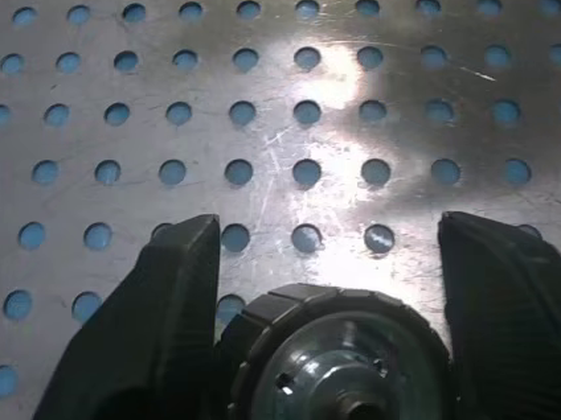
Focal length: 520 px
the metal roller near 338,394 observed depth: 7.9 centimetres.
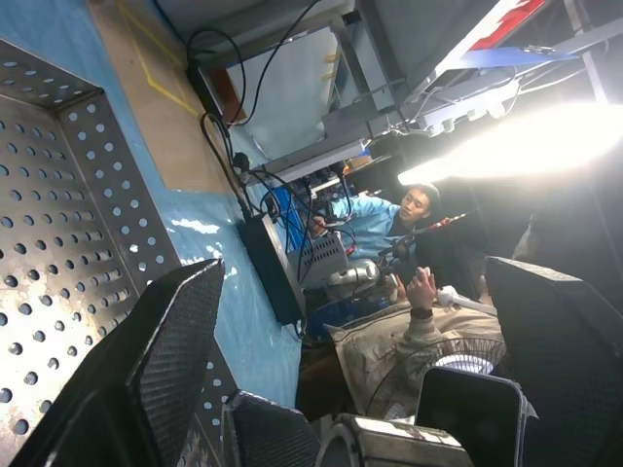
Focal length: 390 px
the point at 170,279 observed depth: 8.3 centimetres.
